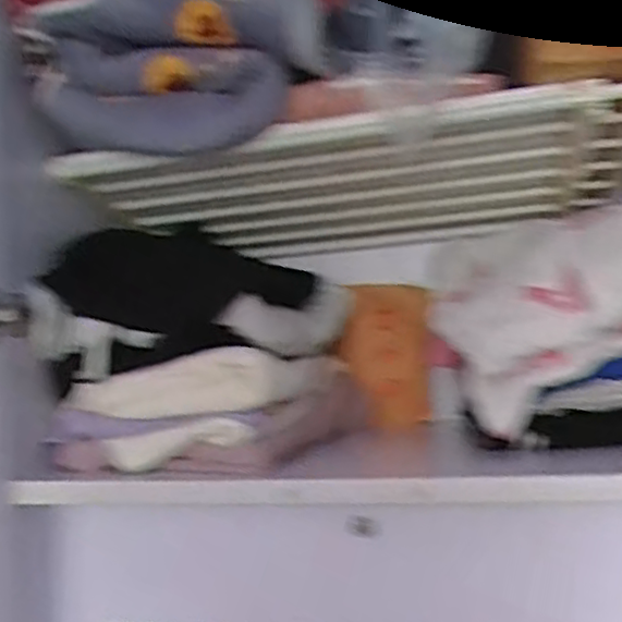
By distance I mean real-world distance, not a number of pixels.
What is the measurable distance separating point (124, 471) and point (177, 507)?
0.09m

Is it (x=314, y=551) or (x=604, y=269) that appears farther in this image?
(x=314, y=551)

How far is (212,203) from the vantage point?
3.661 feet

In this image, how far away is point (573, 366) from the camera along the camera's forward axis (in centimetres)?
80.8

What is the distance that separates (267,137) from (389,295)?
355mm

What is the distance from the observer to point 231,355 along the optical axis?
2.799 ft

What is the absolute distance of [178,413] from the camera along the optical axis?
86.0 cm

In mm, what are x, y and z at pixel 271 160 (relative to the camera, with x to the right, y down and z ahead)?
(-53, -204, 1016)

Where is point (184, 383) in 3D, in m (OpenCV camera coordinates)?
(-0.144, 0.083, 0.859)

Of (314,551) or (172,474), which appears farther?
(314,551)

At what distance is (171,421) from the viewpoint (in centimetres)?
85.6

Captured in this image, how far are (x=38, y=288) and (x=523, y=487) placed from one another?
0.59m

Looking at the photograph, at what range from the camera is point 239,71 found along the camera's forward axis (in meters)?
0.91

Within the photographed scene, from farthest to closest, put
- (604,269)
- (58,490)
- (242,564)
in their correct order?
(242,564) → (58,490) → (604,269)

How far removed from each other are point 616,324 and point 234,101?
527 mm

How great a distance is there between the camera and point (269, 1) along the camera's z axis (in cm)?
81.2

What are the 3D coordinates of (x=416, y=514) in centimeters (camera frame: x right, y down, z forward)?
(13.2, 25.5, 94.4)

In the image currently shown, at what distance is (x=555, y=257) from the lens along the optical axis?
0.90 meters

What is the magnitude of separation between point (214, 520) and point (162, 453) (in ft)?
0.41

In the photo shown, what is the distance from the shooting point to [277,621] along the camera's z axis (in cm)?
96.4

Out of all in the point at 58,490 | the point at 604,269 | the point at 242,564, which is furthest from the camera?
the point at 242,564

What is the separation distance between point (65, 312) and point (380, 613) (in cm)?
54.6
